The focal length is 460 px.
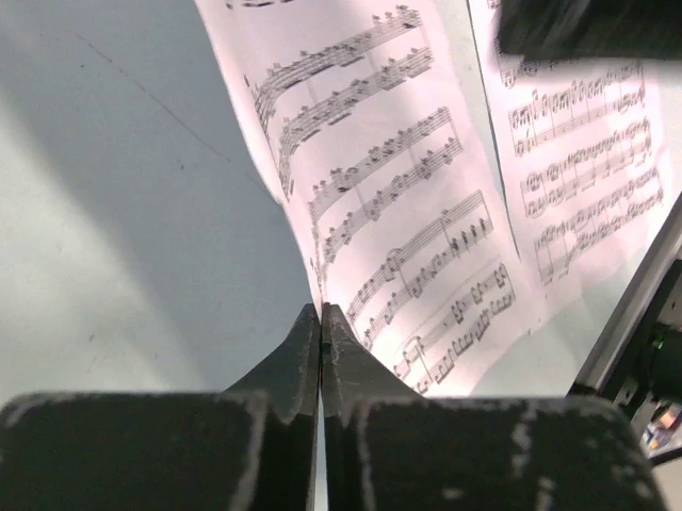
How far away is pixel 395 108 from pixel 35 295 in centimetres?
17.8

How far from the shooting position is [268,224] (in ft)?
0.654

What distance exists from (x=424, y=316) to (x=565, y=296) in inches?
5.51

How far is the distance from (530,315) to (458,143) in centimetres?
13.2

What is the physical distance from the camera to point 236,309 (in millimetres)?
194

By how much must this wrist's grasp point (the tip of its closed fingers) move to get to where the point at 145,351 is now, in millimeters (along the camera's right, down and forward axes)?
(-70, 18, 26)

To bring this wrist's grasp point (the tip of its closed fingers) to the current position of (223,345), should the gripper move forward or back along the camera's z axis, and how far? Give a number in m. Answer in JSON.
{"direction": "forward", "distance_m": 0.043}

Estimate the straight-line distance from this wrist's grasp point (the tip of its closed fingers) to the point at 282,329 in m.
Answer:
0.064

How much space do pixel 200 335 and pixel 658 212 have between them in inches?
15.88

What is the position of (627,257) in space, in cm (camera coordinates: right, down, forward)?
(23.5, 0.1, 38.2)

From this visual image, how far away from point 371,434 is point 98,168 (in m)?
0.162

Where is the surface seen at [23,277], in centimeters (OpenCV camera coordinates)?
(-10.7, 0.7, 15.1)

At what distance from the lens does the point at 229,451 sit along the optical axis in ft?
0.102

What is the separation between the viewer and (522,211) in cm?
29.8

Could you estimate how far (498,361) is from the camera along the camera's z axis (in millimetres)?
298

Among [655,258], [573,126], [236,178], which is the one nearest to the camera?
[236,178]

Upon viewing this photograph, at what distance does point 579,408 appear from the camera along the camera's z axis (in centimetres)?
3.4

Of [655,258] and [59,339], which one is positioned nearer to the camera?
[59,339]

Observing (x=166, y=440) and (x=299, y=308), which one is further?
(x=299, y=308)

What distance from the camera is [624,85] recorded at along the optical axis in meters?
0.355

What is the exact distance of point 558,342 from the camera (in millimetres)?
338

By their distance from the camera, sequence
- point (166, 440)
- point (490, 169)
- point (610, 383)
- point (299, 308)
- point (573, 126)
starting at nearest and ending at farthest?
point (166, 440) < point (299, 308) < point (490, 169) < point (573, 126) < point (610, 383)

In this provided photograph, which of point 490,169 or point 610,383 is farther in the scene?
point 610,383

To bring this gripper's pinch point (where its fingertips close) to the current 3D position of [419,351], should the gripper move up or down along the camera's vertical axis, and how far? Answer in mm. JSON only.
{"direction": "down", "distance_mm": 34}

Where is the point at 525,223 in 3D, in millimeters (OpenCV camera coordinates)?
(120, -21, 301)

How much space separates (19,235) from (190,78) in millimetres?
84

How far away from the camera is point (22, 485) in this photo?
0.029 meters
